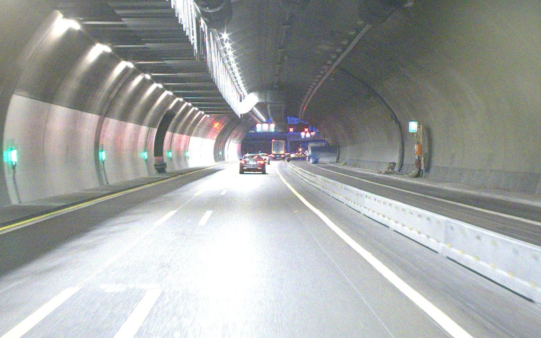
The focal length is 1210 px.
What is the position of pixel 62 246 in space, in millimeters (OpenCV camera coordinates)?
(-3312, 1239, 19270)

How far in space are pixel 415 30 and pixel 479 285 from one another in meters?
39.7

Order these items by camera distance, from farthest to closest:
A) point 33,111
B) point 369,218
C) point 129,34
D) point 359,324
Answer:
1. point 129,34
2. point 33,111
3. point 369,218
4. point 359,324

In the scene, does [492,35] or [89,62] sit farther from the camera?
[492,35]

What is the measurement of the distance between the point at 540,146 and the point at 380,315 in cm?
3411

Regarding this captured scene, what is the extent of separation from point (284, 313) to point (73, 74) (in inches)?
1074

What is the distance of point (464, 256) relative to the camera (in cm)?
1645

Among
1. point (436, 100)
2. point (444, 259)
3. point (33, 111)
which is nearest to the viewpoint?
point (444, 259)

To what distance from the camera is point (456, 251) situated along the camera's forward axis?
17030 millimetres

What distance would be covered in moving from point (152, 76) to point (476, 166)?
52.2 ft

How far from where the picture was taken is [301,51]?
3149 inches

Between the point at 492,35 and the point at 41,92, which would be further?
the point at 492,35

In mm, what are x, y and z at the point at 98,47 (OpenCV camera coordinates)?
(-5504, -3864, 38560)

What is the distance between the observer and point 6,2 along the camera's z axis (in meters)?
25.5

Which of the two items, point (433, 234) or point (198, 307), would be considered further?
point (433, 234)

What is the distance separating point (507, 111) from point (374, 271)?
34.6 metres

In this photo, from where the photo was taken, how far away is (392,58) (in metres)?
65.6

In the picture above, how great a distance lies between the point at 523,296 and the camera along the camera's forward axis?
505 inches

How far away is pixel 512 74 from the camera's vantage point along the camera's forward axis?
45283 millimetres

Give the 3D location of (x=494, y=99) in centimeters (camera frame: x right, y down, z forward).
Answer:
(946, -290, 5098)

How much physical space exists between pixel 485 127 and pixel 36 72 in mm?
27840

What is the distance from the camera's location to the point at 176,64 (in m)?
50.3

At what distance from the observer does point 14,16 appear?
26856mm
